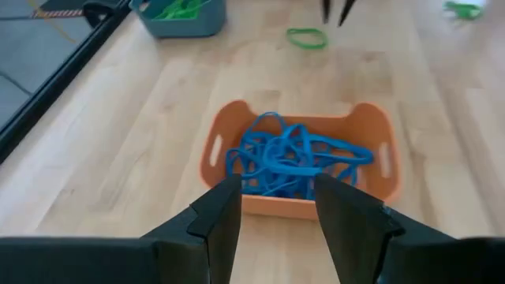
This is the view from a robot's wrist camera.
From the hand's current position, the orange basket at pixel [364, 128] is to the right.
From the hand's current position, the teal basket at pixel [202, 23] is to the left.
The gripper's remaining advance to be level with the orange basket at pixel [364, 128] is 13.2 centimetres.
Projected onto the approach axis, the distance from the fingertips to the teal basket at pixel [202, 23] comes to 36.3 centimetres.
